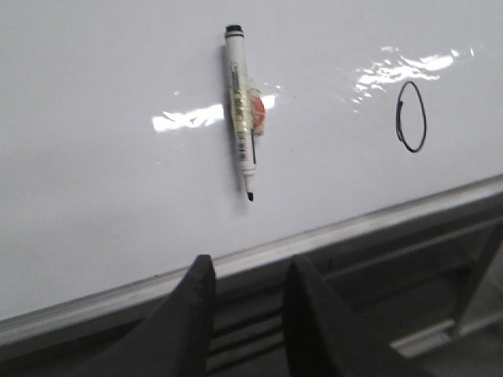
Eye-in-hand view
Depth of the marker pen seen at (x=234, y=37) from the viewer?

29.6 centimetres from the camera.

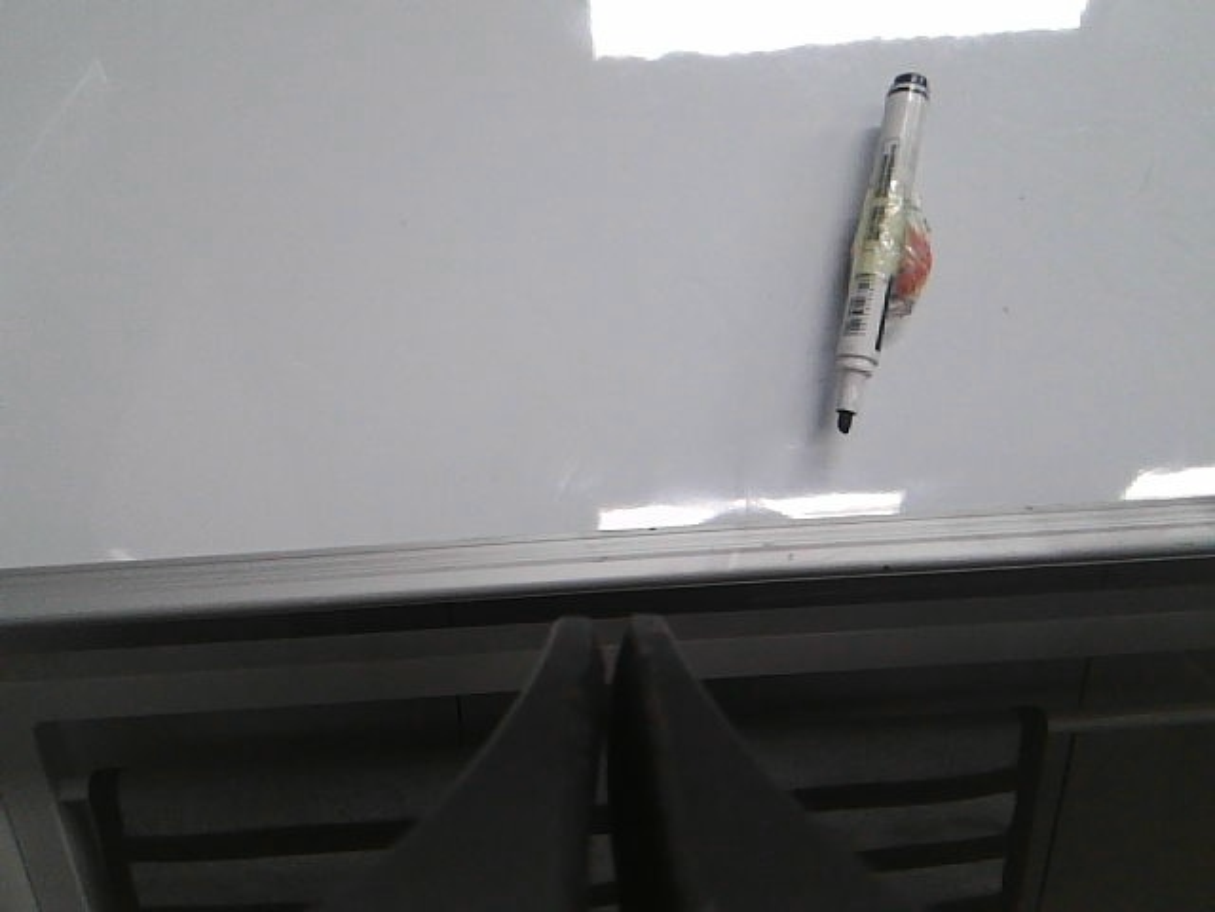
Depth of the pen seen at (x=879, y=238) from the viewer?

33.2 centimetres from the camera.

